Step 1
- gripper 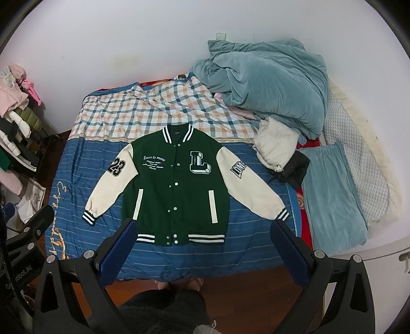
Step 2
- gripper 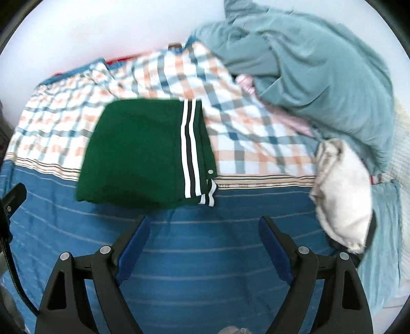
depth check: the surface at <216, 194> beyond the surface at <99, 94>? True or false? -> False
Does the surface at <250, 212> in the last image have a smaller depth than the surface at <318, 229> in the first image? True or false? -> True
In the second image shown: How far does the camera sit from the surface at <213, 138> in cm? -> 41.6 centimeters
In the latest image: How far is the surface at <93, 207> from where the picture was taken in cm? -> 30.9 centimeters
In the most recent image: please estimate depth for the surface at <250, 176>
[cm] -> 40.4 centimeters
